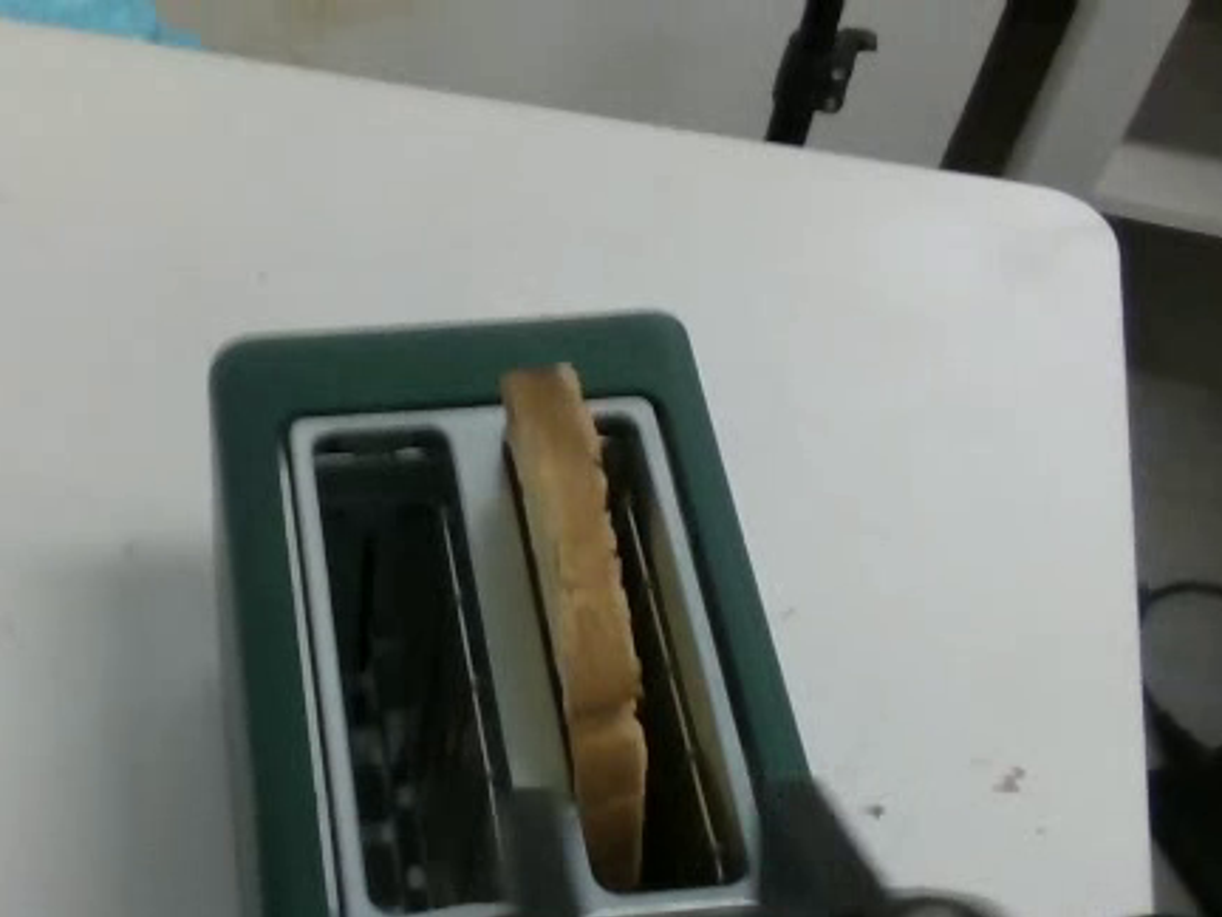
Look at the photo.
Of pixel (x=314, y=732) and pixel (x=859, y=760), pixel (x=314, y=732) is higher.
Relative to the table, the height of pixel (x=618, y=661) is 198 millimeters.
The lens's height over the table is 485 millimeters.
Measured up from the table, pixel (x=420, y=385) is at 161 millimeters.
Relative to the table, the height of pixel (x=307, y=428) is 160 millimeters.
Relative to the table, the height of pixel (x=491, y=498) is 159 millimeters.
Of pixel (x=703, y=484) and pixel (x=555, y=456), pixel (x=555, y=456) is higher.
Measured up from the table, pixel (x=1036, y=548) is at 0 millimeters.
